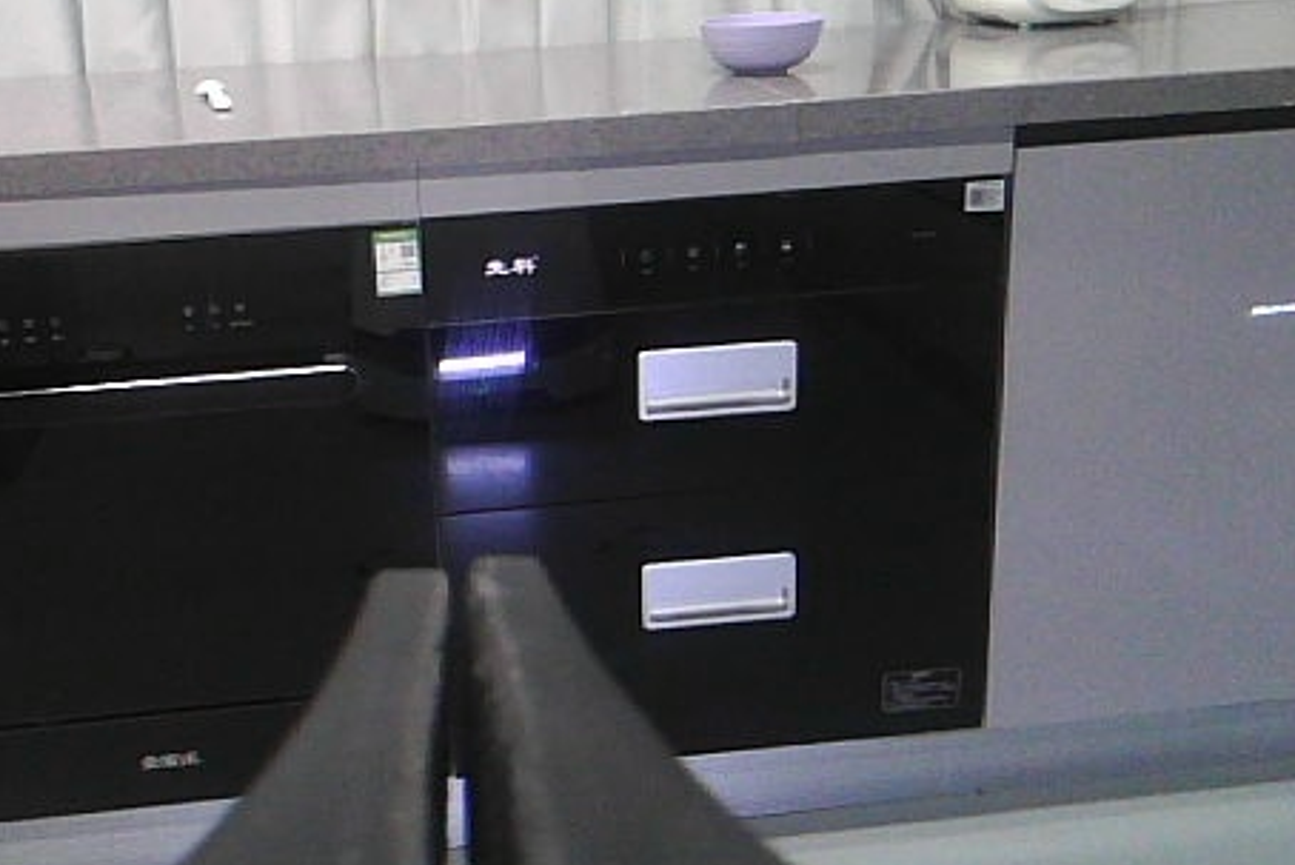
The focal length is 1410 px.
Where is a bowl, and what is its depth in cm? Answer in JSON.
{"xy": [754, 41], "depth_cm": 150.3}
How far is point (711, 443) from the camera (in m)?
1.461
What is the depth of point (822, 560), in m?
1.510
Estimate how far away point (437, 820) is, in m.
0.088
